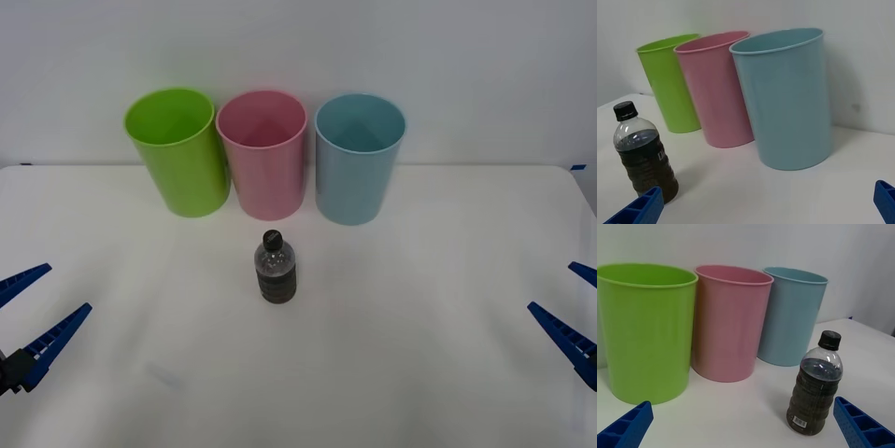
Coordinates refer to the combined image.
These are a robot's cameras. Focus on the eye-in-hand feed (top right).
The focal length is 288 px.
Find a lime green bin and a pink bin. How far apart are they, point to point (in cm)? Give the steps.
Lime green bin: at (668, 83), depth: about 67.5 cm
Pink bin: at (719, 87), depth: about 56.7 cm
Offset across the image: about 14.0 cm
Depth offset = 67.5 - 56.7 = 10.8 cm
Distance = sqrt(offset across the image^2 + depth offset^2) = sqrt(14.0^2 + 10.8^2) = 17.7 cm
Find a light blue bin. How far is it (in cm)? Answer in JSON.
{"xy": [787, 97], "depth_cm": 45.7}
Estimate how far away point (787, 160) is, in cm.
50.9
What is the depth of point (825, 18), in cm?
54.3
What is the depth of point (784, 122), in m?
0.48
